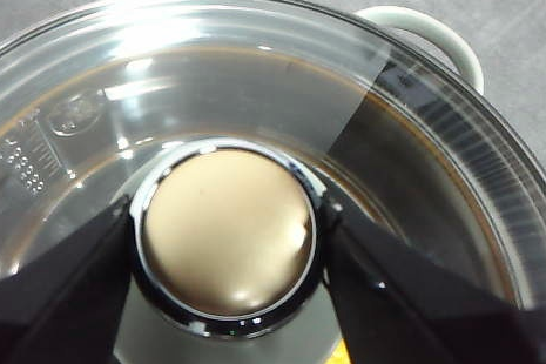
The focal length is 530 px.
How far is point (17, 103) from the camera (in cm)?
20.6
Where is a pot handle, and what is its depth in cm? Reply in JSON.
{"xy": [430, 32], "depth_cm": 24.6}
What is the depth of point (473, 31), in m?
0.399
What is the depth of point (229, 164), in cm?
12.1
